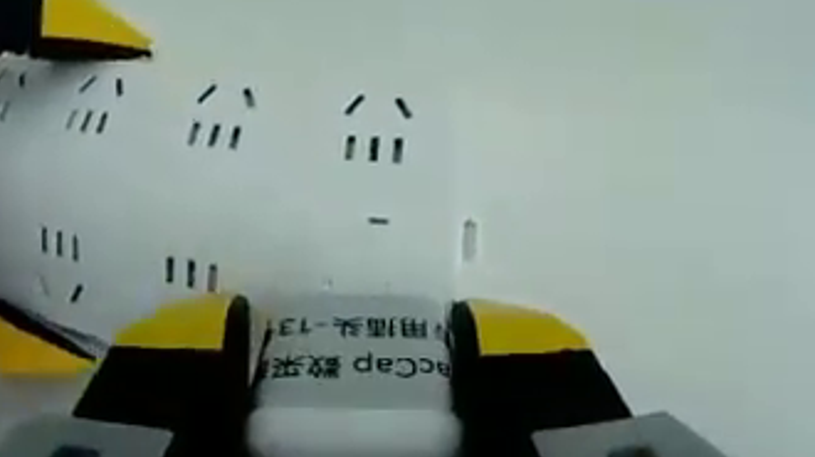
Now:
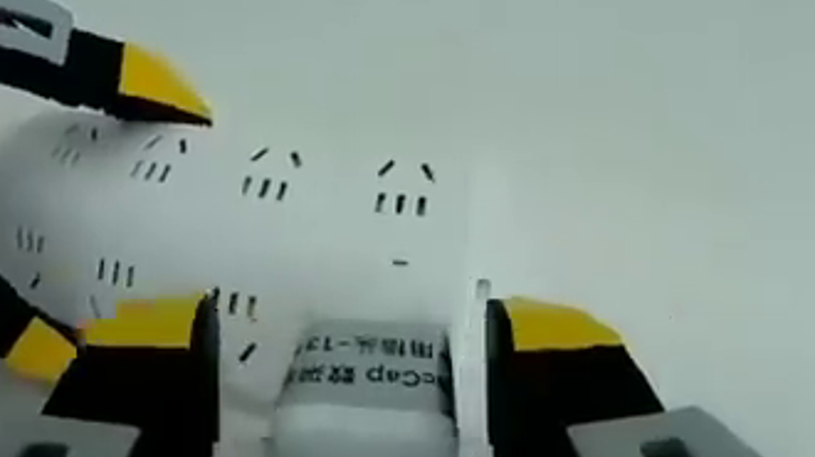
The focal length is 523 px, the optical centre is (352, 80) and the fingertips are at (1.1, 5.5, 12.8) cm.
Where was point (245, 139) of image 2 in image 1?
[189, 78]
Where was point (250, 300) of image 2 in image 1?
[210, 269]
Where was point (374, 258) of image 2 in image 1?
[346, 215]
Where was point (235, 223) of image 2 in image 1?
[185, 179]
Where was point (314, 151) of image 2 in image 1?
[269, 88]
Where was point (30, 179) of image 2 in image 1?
out of view
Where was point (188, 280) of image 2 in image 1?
[139, 250]
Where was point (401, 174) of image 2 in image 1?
[372, 111]
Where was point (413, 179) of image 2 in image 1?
[386, 117]
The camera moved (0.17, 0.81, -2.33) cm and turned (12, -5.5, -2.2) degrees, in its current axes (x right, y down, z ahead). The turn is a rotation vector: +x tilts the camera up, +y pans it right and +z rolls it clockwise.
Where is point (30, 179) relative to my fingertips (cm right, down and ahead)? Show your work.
In image 1: out of view, so can't triangulate
Depth: about 18.8 cm
Right of the camera: about -13.6 cm
Down from the camera: about 4.2 cm
From the fingertips = (right, down, depth) - fingertips = (-13.6, 4.2, 18.8) - (1.1, 5.5, 12.8) = (-14.7, -1.3, 6.0) cm
Between the fingers? no
